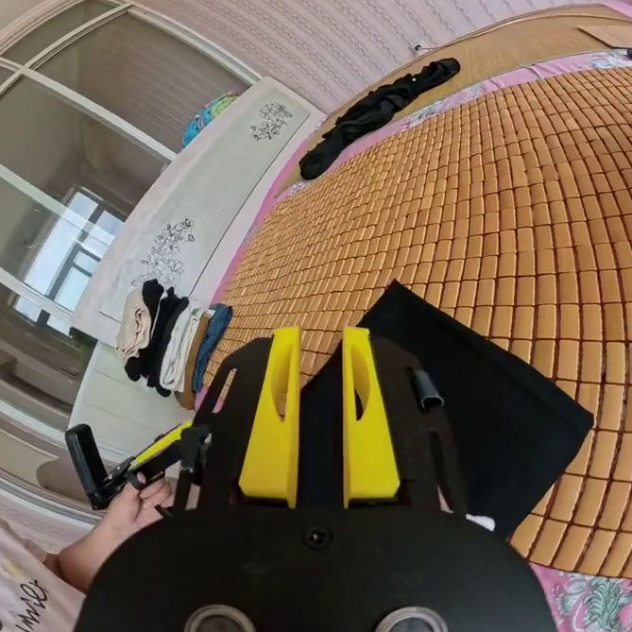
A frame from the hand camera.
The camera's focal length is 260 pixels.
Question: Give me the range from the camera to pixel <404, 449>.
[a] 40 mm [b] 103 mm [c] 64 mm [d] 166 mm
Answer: c

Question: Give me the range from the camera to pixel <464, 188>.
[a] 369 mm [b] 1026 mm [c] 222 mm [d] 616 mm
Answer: a

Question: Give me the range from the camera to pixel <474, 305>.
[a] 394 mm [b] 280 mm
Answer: b

